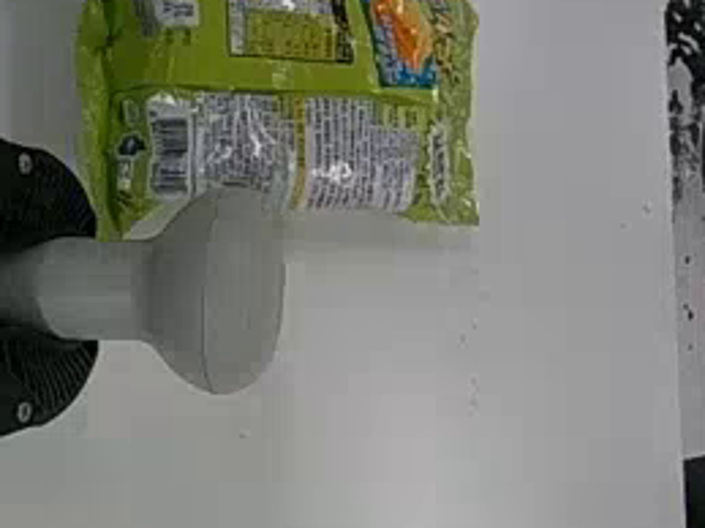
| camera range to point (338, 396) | 35.0cm |
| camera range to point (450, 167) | 37.2cm |
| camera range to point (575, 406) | 45.0cm |
